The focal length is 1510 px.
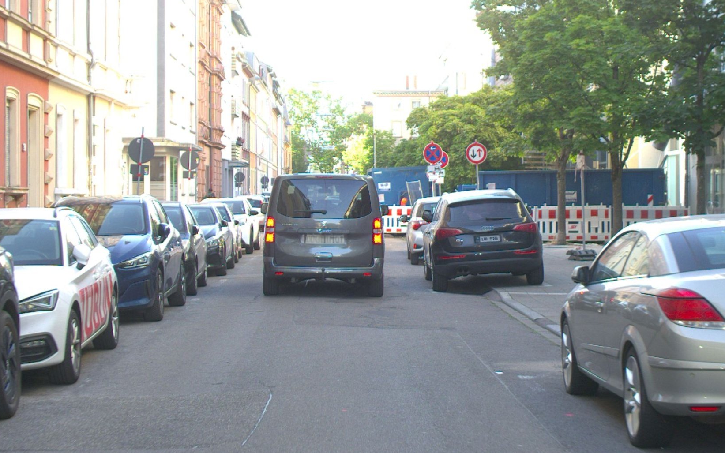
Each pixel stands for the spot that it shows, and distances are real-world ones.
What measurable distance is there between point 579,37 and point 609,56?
45.5 inches

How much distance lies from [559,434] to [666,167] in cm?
4175

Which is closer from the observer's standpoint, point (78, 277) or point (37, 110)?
point (78, 277)

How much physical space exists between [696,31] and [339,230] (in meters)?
7.37

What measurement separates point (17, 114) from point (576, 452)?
75.3 ft

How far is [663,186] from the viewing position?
42.6 m

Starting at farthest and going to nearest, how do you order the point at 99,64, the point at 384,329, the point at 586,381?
the point at 99,64
the point at 384,329
the point at 586,381

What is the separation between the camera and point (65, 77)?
3477 centimetres

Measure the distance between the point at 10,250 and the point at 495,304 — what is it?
13.0m

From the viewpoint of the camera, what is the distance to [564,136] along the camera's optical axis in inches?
1364

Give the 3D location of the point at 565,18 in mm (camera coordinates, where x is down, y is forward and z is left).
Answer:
(-4557, 33307, -4461)

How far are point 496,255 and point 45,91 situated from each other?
41.5 feet

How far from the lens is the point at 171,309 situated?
60.5ft

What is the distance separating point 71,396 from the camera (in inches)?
468

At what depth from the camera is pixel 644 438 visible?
9.19 metres

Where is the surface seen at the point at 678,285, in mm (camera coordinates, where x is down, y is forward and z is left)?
(352, 9126, -1904)

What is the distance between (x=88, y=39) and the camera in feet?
129

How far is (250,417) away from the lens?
34.2 ft

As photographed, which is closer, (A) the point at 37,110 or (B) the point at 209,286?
(B) the point at 209,286

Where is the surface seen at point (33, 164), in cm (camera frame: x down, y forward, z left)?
(-130, 3174, 692)

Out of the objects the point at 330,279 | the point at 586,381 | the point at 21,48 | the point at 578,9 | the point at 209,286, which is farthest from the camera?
the point at 578,9

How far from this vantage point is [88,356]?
12.6m

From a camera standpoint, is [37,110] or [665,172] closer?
[37,110]
